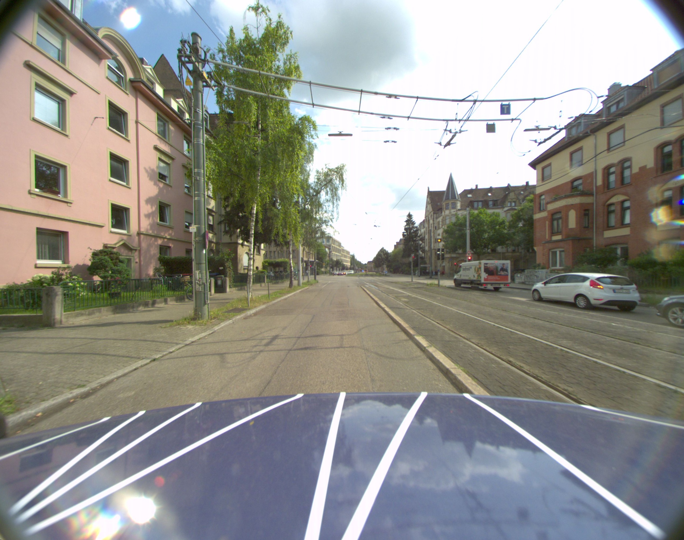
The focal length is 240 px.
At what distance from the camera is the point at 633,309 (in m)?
9.06

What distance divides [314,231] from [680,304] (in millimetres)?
25134

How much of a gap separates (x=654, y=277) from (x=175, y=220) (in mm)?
33993

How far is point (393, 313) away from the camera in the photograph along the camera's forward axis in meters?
8.36

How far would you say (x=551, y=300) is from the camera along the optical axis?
1115 cm

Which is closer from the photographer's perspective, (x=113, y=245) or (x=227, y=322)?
(x=227, y=322)

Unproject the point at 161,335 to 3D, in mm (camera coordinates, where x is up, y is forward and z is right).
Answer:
(-1642, 6298, -4777)

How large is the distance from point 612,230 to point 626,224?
0.93 m

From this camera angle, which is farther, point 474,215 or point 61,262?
point 474,215

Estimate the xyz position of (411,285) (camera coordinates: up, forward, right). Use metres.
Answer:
(-1.24, 22.84, 6.51)

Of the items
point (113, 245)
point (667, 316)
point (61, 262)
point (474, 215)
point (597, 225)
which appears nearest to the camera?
point (667, 316)

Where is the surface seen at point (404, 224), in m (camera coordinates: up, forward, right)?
(15.73, 78.26, 19.79)

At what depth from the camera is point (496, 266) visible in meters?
17.3

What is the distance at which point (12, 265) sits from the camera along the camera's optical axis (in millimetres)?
9809

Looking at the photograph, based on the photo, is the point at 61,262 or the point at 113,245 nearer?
the point at 61,262

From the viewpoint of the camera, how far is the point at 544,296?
11.5m

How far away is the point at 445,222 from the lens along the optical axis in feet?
190

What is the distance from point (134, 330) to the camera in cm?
660

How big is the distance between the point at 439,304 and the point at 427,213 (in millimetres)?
69384

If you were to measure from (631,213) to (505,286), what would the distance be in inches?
524

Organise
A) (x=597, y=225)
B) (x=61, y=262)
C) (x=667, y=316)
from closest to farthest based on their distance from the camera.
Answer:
(x=667, y=316), (x=61, y=262), (x=597, y=225)

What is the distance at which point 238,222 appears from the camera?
21362mm

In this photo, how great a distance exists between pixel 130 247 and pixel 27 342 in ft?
39.0
